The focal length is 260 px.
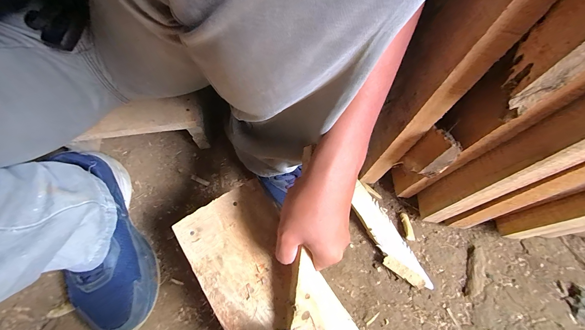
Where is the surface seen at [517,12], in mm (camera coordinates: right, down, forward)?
(179, -121, 209)

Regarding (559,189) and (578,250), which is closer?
(559,189)

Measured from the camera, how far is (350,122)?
222 mm

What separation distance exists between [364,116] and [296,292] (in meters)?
0.180

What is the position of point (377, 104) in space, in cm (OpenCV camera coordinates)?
(7.6, -5.4, 23.4)

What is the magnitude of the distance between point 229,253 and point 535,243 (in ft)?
1.656

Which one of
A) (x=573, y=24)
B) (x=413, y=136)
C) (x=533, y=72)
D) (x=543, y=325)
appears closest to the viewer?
(x=573, y=24)

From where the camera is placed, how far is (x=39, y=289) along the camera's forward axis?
0.404 meters

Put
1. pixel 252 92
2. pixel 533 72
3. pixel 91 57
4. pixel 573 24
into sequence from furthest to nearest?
pixel 91 57 → pixel 533 72 → pixel 573 24 → pixel 252 92

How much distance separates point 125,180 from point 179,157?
0.316 ft

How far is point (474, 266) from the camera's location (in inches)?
16.69

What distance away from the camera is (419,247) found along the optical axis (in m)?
0.439

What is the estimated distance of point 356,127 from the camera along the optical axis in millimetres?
225

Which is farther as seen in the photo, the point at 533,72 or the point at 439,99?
the point at 439,99

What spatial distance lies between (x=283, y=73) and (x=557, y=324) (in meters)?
0.549

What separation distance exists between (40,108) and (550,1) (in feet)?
1.484

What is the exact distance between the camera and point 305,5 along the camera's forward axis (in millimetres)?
95

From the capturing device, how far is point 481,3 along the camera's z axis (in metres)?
0.230

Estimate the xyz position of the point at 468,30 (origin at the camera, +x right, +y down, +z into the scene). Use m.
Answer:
(0.164, -0.125, 0.244)

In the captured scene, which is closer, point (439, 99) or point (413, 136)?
point (439, 99)

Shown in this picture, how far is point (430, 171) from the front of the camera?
34.7cm

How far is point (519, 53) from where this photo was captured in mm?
231

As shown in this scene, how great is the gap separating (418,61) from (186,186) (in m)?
0.415
